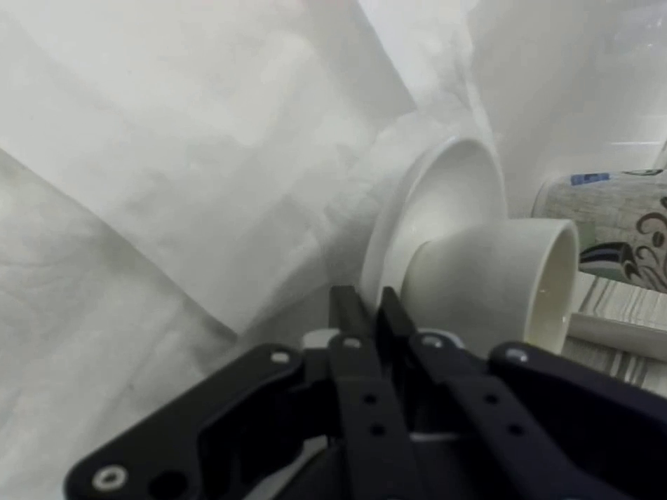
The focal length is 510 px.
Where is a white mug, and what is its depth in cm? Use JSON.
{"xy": [489, 281], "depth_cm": 17.1}
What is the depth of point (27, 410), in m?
0.136
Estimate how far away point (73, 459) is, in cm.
14.6
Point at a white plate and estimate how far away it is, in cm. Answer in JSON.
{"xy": [448, 197], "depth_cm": 20.6}
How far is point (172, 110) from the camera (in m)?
0.147
